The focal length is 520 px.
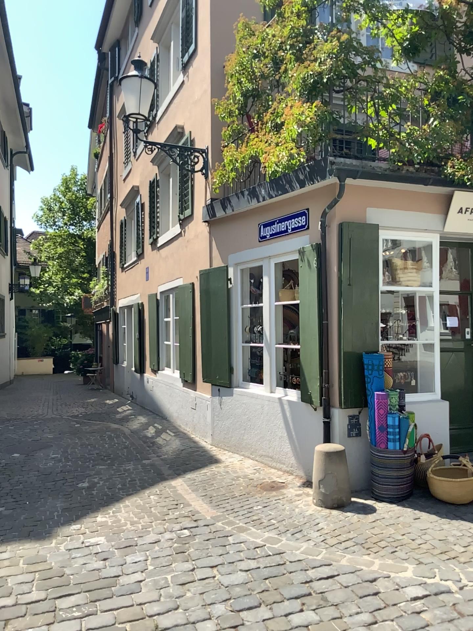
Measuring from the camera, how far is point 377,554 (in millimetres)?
3465

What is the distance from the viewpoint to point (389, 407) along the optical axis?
4566 millimetres

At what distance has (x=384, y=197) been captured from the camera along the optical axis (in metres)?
4.98

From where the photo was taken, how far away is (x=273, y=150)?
4.83m

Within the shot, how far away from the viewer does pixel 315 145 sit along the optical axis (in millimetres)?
4918

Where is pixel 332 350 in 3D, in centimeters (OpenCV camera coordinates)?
(89, 34, 489)

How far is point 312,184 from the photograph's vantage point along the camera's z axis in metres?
4.97

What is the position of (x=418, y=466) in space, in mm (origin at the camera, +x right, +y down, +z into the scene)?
(1576, 1322, 4559)

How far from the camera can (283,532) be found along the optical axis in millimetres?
3850

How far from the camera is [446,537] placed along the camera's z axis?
3730 mm

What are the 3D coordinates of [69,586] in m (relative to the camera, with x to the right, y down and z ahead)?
(-1.04, 1.68, 3.22)

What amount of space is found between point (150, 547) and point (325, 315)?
2478mm

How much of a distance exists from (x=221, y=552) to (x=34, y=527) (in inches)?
65.1

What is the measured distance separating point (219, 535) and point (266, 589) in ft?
2.69

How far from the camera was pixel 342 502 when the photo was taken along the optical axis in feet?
14.4
